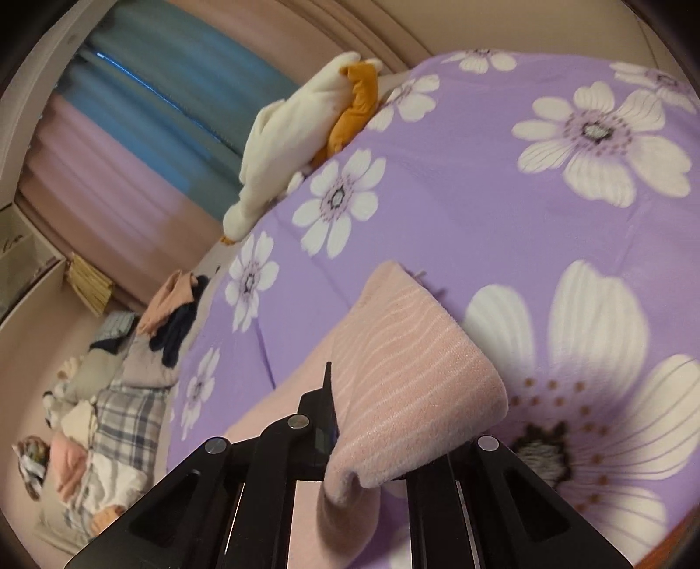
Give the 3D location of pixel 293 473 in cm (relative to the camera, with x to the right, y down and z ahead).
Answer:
(-1.5, 4.8, 6.2)

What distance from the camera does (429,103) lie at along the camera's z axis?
0.446m

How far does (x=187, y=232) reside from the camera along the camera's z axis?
4.357ft

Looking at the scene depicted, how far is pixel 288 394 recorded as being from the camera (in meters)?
0.215

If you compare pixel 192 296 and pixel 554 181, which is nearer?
pixel 554 181

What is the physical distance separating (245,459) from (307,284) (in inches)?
15.03

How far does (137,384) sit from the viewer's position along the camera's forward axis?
814mm

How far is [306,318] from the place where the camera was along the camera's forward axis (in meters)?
0.386

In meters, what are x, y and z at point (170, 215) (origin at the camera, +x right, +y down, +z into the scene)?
(-1.025, -0.488, 1.246)

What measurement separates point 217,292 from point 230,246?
0.385 metres

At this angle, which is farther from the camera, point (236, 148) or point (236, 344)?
point (236, 148)

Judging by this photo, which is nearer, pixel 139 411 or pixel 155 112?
pixel 139 411

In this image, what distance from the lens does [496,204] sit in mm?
231

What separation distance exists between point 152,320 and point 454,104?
1.040 metres

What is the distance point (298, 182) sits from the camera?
0.645 meters

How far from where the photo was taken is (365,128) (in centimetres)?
53.2

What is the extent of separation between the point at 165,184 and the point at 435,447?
65.32 inches

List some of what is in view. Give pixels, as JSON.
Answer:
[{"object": "pink garment", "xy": [407, 385]}]
